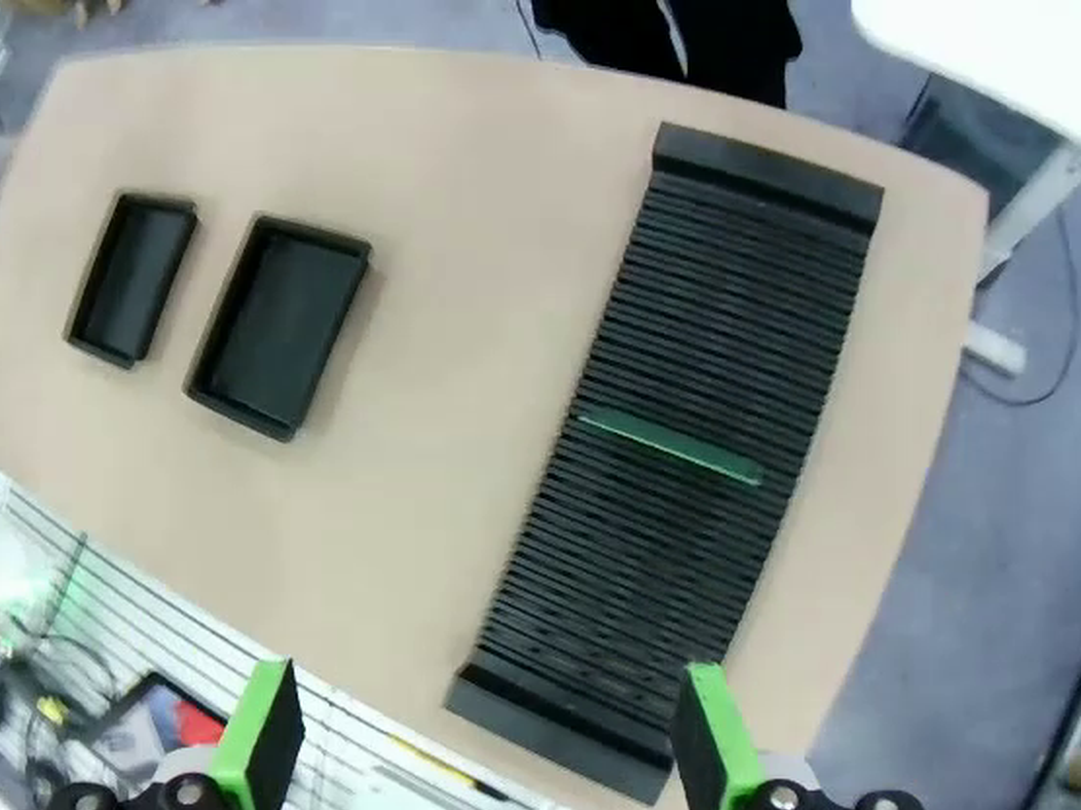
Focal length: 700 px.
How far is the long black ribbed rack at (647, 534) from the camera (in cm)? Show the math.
Real size ≈ 17.4 cm
Edges: (566, 421), (787, 504)
Size in pixels = √((787 − 566)² + (504 − 421)²) = 236 px
Distance = focal length × real size / size in pixels = 700 × 17.4 / 236 = 51.6 cm
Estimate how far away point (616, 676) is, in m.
0.495
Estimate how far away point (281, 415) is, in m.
0.621
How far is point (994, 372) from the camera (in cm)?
114.7
